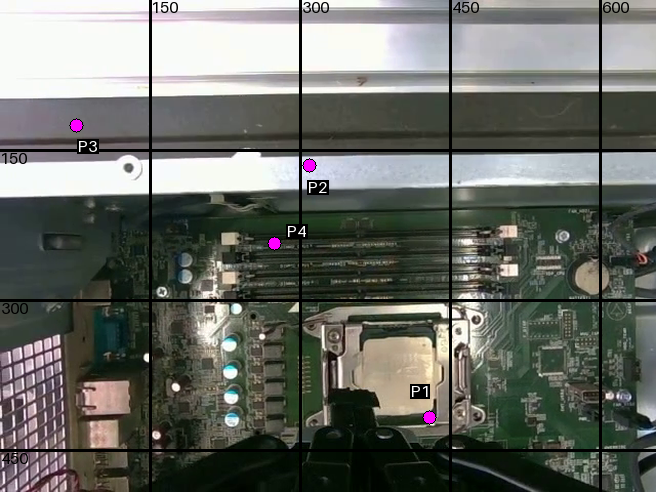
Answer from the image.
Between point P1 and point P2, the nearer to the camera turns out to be point P2.
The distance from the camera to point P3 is 7.8 centimeters.
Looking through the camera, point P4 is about 22.9 centimeters away.
